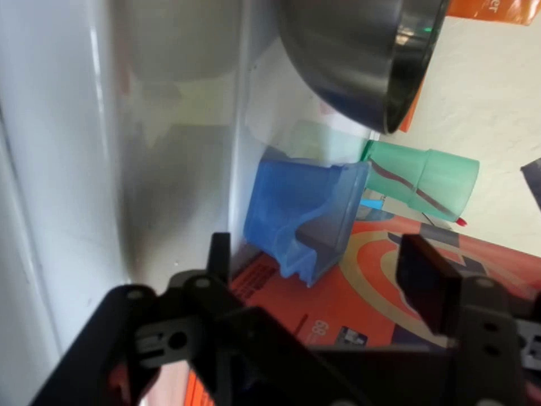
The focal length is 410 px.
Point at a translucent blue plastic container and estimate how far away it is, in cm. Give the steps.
Pixel: (306, 195)
Edges: (283, 276), (314, 166)
Size in the image = sqrt((314 - 283)^2 + (276 - 166)^2) = 114 px
Actual size ≈ 5.9 cm
Depth = focal length * actual size / size in the image = 410 * 5.9 / 114 = 21.2 cm
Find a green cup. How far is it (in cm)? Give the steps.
Pixel: (426, 178)
Edges: (409, 206), (423, 150)
Size in the image = sqrt((423 - 409)^2 + (206 - 150)^2) = 58 px
Actual size ≈ 7.9 cm
Depth = focal length * actual size / size in the image = 410 * 7.9 / 58 = 55.8 cm
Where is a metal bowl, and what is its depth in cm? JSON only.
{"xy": [358, 43], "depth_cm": 12.9}
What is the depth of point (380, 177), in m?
0.59
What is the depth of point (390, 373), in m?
0.09
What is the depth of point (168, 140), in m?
0.14
